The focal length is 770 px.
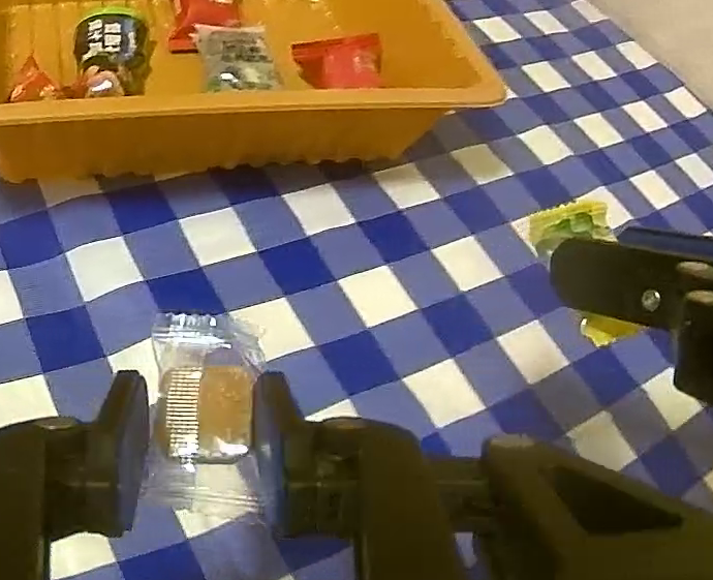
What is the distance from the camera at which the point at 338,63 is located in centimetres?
40.6

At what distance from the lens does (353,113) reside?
355 mm

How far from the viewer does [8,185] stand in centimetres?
33.6

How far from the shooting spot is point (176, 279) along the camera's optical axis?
32.8cm

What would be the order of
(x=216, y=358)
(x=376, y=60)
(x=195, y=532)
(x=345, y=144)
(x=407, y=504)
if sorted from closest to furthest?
(x=407, y=504) → (x=216, y=358) → (x=195, y=532) → (x=345, y=144) → (x=376, y=60)

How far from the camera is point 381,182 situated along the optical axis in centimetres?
39.9

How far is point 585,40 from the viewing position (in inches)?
21.78

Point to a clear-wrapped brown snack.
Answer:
(198, 399)

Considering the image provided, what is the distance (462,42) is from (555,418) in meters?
0.194

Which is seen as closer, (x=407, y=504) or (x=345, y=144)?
(x=407, y=504)

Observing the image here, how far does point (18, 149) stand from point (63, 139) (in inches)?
0.84

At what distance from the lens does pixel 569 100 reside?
1.627 feet

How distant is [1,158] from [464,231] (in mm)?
229

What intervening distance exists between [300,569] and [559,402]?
0.142 m

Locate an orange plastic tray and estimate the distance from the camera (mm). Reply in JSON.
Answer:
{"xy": [472, 91], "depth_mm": 362}

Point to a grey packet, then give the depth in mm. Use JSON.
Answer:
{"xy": [241, 58], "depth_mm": 396}

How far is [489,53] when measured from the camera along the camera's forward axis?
50.6 centimetres

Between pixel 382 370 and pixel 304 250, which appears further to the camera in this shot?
pixel 304 250

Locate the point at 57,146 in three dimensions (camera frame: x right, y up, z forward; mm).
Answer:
(-131, 63, 317)

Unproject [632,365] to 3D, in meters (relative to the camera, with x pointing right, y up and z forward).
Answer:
(0.138, -0.039, 0.365)
